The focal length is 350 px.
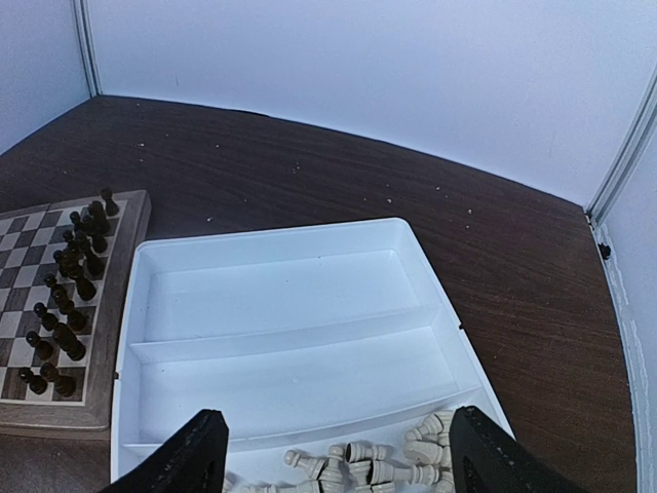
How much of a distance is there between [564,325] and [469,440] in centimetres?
32.2

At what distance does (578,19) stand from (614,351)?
0.459 meters

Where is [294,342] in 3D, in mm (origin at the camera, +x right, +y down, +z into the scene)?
(-32, 81, 277)

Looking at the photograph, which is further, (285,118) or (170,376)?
(285,118)

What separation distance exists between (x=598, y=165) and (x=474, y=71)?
0.274 metres

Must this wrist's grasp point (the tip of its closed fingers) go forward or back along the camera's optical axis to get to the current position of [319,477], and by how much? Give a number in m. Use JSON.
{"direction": "forward", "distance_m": 0.104}

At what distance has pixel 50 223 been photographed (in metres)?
0.324

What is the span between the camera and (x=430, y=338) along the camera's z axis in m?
0.299

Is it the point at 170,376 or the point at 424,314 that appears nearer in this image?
the point at 170,376

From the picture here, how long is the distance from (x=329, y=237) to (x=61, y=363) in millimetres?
277

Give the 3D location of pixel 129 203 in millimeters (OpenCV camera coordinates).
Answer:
(-240, -47, 362)

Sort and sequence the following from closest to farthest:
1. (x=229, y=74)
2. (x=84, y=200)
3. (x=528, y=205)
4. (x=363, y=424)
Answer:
(x=363, y=424) → (x=84, y=200) → (x=528, y=205) → (x=229, y=74)

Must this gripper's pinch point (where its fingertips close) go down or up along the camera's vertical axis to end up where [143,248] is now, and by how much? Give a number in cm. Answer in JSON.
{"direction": "up", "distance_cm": 5.0}

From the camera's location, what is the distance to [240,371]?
0.260 m

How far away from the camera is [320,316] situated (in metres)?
0.306

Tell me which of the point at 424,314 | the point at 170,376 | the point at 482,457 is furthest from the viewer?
the point at 424,314

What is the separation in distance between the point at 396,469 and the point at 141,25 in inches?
34.43

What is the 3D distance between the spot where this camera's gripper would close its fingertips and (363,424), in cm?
15.3

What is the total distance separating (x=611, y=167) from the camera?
0.460 metres

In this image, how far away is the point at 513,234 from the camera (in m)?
0.423

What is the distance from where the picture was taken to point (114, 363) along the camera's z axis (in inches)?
8.97

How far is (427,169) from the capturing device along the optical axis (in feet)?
1.698

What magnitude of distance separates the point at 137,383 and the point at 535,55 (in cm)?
63.1

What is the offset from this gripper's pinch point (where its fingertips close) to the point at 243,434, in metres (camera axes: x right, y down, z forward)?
(-0.067, 0.085, 0.131)

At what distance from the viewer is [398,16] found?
1.481 feet

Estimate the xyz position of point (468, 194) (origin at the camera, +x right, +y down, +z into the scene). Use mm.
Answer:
(198, -72, 481)

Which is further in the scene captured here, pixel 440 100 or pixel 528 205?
pixel 440 100
